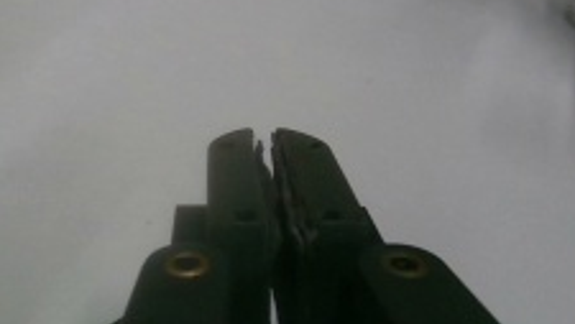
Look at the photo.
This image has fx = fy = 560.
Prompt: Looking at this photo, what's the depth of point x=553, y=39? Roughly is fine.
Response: The camera is 34 centimetres from point x=553, y=39.

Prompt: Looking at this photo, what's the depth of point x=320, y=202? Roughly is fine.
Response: The camera is 9 centimetres from point x=320, y=202.

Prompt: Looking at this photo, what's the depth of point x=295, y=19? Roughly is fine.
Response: The camera is 26 centimetres from point x=295, y=19.

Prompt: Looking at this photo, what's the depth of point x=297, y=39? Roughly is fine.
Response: The camera is 25 centimetres from point x=297, y=39.

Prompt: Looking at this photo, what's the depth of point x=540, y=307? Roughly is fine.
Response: The camera is 23 centimetres from point x=540, y=307.

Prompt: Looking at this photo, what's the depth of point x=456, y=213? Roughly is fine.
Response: The camera is 23 centimetres from point x=456, y=213.

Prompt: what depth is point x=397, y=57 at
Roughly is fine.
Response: Looks like 27 centimetres.

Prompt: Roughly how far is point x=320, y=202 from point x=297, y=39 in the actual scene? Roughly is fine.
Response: Somewhere around 18 centimetres.

